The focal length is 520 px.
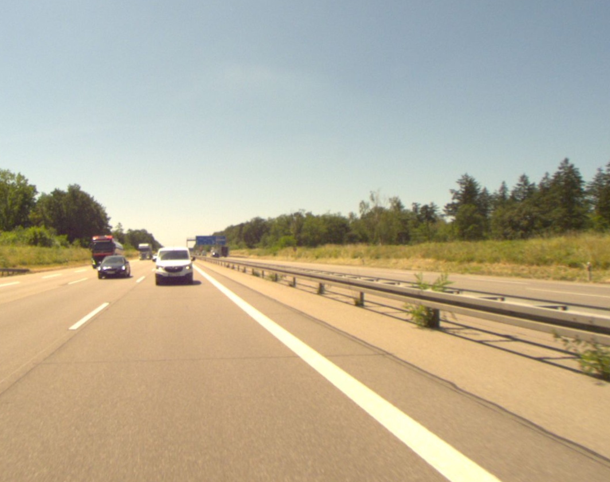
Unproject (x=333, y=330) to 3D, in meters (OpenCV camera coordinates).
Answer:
(0.43, 1.79, 10.72)

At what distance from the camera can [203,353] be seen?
8213 mm

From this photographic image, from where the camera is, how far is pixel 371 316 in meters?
13.1

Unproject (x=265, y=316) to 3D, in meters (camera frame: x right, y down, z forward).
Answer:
(-1.10, 1.86, 12.94)

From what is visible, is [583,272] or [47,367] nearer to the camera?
[47,367]

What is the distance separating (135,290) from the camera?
70.2 ft

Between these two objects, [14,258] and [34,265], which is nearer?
[14,258]

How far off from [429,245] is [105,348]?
5688 cm

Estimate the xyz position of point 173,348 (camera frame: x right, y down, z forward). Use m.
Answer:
(-2.31, 1.85, 8.63)

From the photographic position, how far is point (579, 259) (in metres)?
38.6

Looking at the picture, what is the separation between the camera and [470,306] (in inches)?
339

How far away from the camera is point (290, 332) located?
10.5 metres

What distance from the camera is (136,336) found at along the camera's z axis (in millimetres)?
9749

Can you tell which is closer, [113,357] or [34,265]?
[113,357]

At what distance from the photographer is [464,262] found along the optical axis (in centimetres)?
5079

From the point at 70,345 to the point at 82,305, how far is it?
24.1ft

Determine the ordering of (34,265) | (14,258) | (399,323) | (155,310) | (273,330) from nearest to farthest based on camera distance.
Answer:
(273,330) → (399,323) → (155,310) → (14,258) → (34,265)

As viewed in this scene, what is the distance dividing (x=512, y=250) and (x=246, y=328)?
38.9 m

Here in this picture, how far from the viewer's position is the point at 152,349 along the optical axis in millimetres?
8471

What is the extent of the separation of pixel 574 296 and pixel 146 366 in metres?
19.3

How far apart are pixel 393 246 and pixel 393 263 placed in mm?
9089

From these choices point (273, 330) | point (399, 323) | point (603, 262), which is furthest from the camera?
point (603, 262)

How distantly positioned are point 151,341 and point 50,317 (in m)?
5.22
